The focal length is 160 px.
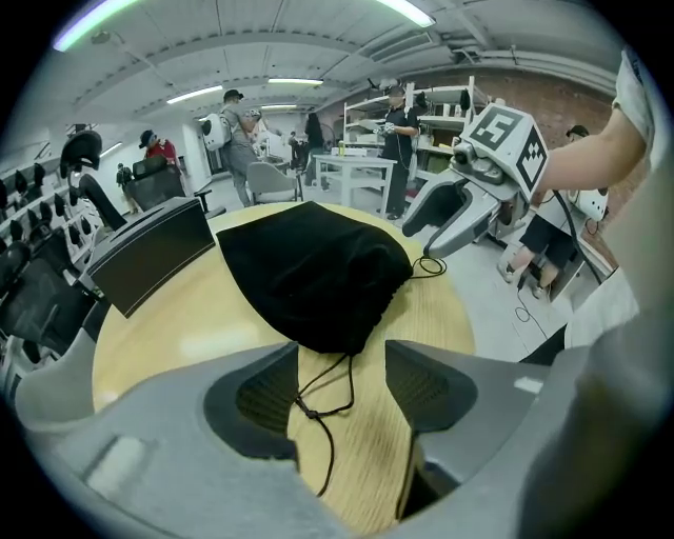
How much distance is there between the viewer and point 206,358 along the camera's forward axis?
0.12 meters

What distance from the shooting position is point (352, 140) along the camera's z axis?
3.13 meters

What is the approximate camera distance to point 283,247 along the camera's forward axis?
24.1 centimetres

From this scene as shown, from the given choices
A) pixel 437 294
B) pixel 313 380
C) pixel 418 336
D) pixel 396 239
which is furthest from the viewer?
pixel 396 239

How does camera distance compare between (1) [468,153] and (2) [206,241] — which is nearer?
(1) [468,153]

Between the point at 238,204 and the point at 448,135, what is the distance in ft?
12.82

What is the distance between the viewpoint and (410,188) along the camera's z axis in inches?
103.03

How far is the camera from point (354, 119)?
2945 mm

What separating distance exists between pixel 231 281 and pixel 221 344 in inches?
3.61

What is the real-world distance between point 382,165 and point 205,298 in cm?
162.9

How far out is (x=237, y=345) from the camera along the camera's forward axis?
131mm

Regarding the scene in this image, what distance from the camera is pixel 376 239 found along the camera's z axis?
228 millimetres

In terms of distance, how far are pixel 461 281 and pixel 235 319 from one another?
163.8cm

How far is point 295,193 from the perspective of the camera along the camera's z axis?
4.647 feet

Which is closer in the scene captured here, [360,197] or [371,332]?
[371,332]

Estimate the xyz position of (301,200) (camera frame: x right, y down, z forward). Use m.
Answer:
(-0.413, -0.698, 1.637)

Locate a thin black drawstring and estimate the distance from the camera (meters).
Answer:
(329, 405), 0.099 meters

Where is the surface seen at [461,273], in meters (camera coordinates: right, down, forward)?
(1.176, 0.084, 1.315)
